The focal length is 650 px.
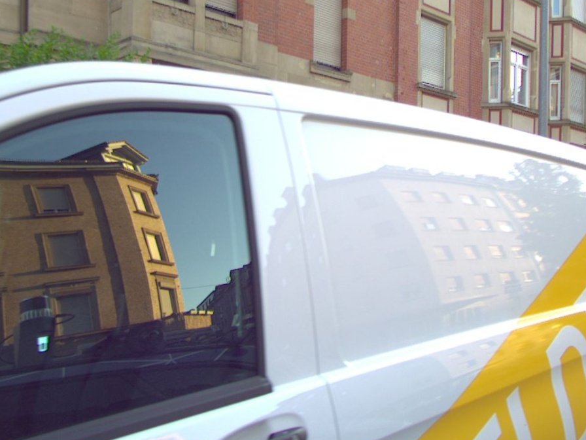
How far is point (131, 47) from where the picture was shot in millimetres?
1177

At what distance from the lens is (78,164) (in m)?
1.16

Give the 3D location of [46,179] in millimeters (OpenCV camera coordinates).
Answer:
(-436, -69, 1117)

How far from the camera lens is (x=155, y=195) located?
52.7 inches

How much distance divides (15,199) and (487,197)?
129cm

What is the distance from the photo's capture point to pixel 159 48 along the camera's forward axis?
1244 mm

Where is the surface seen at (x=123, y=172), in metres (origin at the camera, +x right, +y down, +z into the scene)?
(-0.33, -0.09, 1.24)

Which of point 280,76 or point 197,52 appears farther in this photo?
point 280,76

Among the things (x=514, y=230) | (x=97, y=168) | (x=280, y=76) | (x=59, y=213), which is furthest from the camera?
(x=514, y=230)

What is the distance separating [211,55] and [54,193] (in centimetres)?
44

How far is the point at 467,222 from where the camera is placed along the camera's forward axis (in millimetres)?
1890

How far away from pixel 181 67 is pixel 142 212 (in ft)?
1.47

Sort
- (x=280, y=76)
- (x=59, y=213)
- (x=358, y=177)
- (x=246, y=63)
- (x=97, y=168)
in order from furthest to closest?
(x=358, y=177)
(x=280, y=76)
(x=246, y=63)
(x=97, y=168)
(x=59, y=213)

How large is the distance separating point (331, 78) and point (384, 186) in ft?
0.99

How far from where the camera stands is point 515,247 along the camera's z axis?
2.12m

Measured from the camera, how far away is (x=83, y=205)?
4.12ft

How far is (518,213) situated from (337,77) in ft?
2.97

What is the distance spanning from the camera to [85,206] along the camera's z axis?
111cm

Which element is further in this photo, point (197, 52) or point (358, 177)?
point (358, 177)

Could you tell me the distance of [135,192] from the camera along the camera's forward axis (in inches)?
50.3

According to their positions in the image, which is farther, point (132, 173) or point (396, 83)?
point (396, 83)

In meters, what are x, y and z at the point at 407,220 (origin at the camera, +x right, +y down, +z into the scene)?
(0.30, 0.00, 1.77)

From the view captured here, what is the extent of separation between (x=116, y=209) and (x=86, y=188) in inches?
2.7
